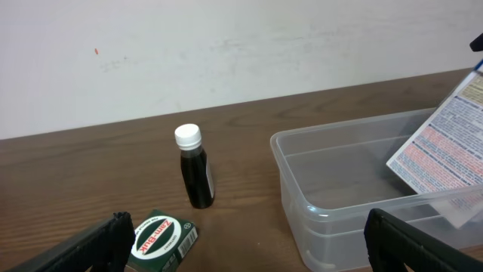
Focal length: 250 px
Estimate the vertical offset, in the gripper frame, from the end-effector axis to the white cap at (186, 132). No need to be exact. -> Go 5 cm down.
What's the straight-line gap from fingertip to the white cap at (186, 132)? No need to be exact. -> Estimated at 22 cm.
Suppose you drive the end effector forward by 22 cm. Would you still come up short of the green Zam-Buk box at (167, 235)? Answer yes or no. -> No
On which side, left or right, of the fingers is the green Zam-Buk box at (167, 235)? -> left
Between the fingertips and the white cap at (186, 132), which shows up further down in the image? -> The fingertips are further down in the image.
